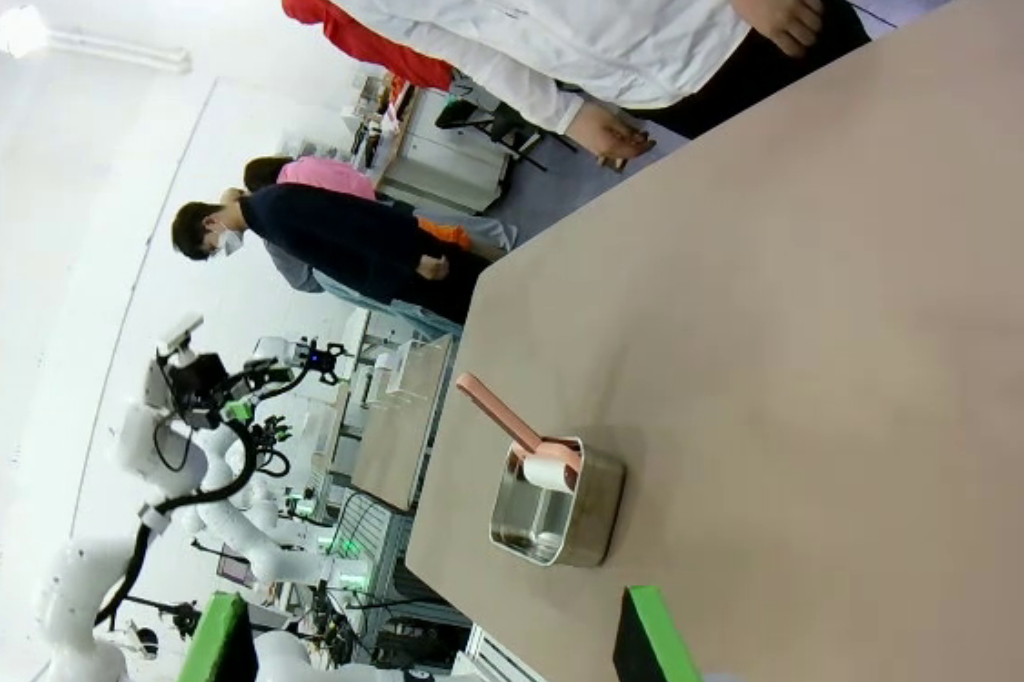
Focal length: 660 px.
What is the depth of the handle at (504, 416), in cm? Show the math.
Real size ≈ 10.7 cm
Edge pixels: (459, 376), (538, 447)
Apparent size = √((538 - 459)² + (447 - 376)²) = 106 px
Distance = focal length × real size / apparent size = 660 × 10.7 / 106 = 66.6 cm
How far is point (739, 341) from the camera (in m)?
0.503
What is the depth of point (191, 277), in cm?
381.7
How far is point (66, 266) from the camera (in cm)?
353.2
